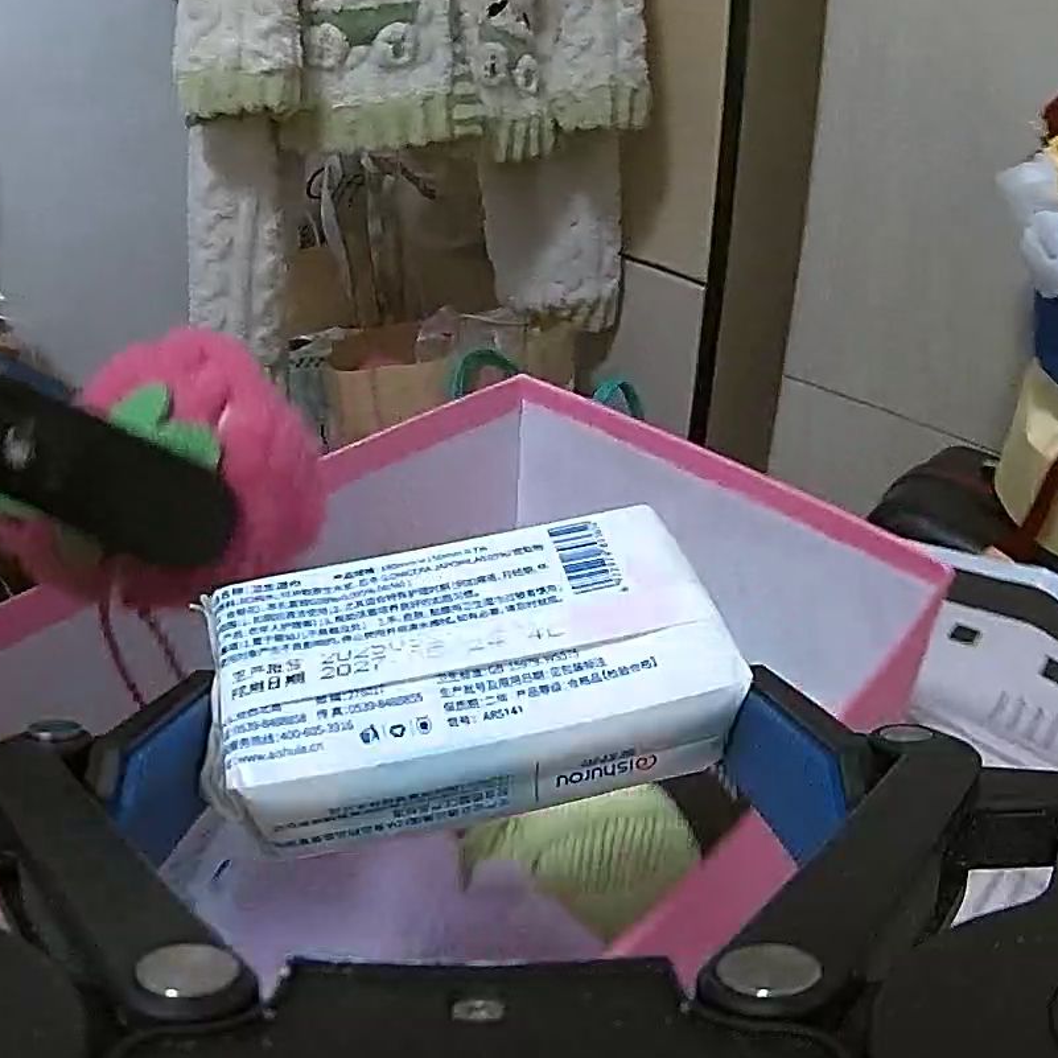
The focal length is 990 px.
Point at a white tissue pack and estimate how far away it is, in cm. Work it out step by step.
Location: (563, 661)
Edges: (212, 731), (727, 630)
Size in the image = √((727 - 212)² + (731 - 630)²) = 525 px
Actual size ≈ 7.0 cm
Depth = focal length · actual size / size in the image = 990 · 7.0 / 525 = 13.2 cm
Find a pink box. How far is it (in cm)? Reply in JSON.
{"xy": [827, 601], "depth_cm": 33.9}
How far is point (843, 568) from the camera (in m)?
0.329
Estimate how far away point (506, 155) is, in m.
1.086
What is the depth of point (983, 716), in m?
0.395
